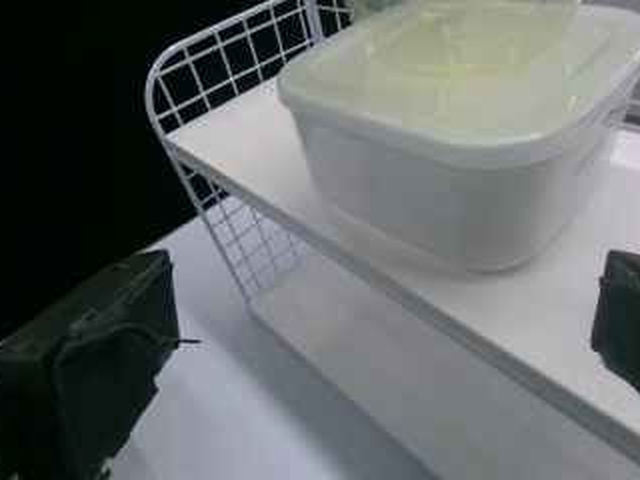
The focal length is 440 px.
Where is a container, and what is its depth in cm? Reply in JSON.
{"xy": [463, 131], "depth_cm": 13.1}
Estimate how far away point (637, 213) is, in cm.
17.9
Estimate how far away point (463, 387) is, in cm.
32.9
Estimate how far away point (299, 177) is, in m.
0.239
